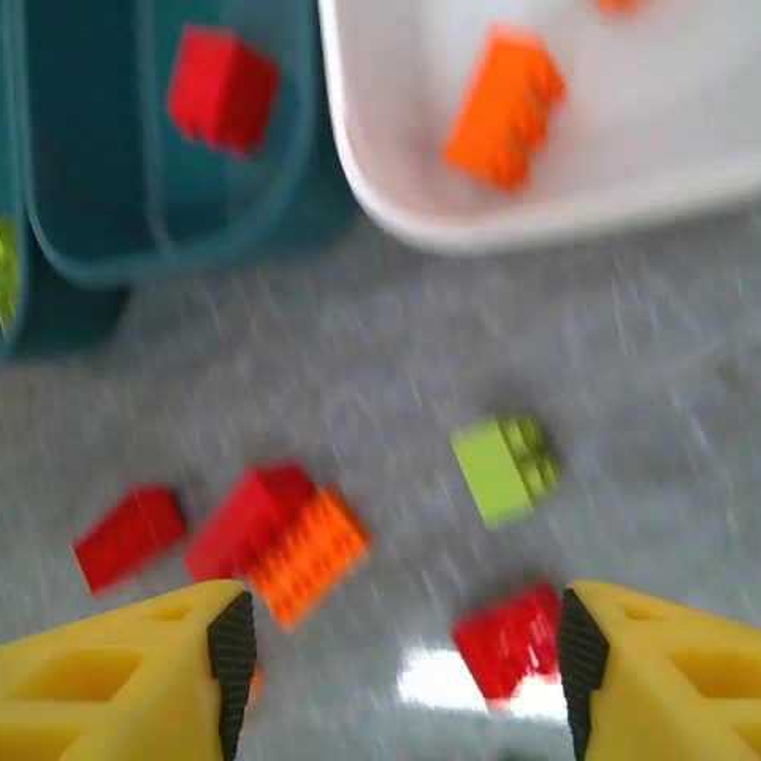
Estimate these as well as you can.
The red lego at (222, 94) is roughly 46 mm across.
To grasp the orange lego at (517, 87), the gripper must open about 30 mm.
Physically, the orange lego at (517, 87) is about 48 mm in length.
